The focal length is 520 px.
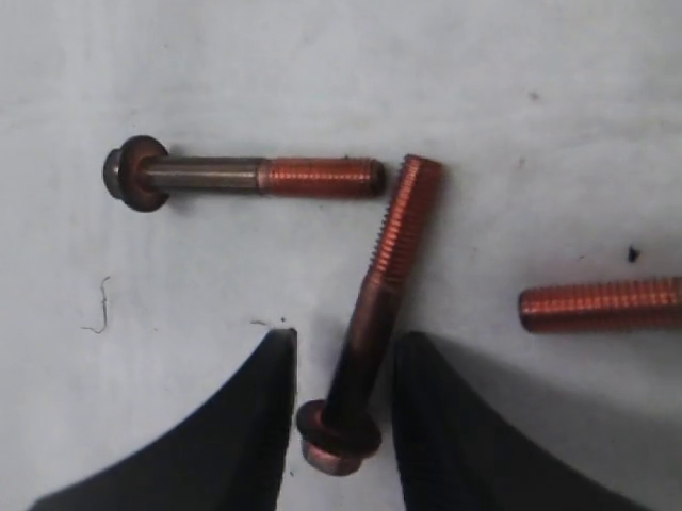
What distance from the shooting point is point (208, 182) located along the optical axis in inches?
5.18

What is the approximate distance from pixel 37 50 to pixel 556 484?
7.05 inches

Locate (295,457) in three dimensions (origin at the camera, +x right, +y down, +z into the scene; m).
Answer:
(-0.013, 0.058, 0.136)

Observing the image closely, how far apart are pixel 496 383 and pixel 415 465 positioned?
28mm

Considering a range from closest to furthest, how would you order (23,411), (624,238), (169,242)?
(624,238) < (169,242) < (23,411)

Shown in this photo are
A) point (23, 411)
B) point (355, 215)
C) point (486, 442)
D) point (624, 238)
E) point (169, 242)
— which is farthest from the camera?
point (23, 411)

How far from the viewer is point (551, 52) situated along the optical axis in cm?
10.1

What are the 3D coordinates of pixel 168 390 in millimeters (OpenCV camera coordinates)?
(-51, 46, 154)

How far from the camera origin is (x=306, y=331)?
0.132 m

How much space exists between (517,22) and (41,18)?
142 mm

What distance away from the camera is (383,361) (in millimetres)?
120

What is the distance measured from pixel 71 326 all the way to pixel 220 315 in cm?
6.1

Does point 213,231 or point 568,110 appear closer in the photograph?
point 568,110

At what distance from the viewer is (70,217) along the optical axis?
6.49 inches

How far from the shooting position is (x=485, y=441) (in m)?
0.074

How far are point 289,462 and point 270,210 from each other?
66mm

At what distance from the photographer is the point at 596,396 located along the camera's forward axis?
0.104m

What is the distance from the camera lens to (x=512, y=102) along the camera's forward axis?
10.5cm

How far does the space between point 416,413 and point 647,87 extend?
7.1 centimetres

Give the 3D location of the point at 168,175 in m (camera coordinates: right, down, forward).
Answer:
(-0.045, -0.015, 0.135)

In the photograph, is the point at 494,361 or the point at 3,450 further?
the point at 3,450

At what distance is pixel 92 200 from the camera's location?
16.0 cm
